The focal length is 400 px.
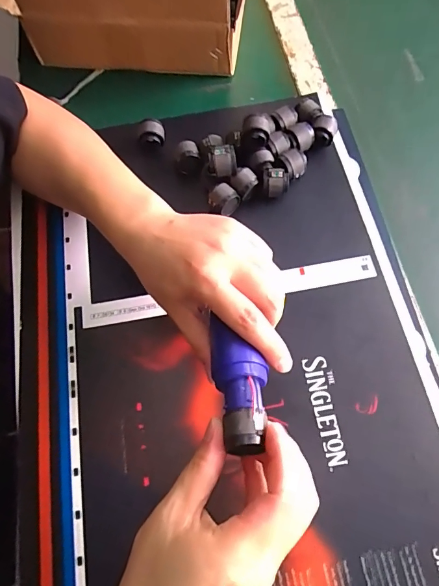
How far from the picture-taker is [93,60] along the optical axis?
0.50 metres

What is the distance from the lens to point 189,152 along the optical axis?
0.43 meters

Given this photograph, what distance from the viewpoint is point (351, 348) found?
0.37 m

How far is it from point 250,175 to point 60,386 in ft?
0.91

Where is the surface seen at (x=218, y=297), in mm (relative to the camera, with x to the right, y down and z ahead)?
(-1, 3, 271)

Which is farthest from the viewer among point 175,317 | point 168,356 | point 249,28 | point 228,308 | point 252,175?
point 249,28

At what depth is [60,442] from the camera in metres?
0.35

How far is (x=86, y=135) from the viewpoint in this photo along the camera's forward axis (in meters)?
0.39

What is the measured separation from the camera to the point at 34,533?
33.4 centimetres

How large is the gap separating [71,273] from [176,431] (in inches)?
7.57

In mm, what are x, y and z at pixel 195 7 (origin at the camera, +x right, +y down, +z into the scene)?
(-26, -304, 425)

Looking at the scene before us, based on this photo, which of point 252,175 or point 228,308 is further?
point 252,175

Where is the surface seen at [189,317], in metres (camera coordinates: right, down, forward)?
(-0.023, 0.019, 0.305)

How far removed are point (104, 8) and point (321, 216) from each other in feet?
1.09

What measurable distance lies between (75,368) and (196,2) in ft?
1.29

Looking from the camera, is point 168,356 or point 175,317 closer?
point 175,317

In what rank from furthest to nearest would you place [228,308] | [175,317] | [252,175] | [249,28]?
[249,28], [252,175], [175,317], [228,308]

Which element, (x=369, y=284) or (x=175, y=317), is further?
(x=369, y=284)

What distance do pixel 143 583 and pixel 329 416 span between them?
0.644 ft

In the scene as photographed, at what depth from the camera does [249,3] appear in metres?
0.56

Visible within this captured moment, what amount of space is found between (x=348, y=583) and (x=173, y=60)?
55.9cm

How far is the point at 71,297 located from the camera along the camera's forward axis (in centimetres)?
39.9

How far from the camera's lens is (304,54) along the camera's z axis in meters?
0.52
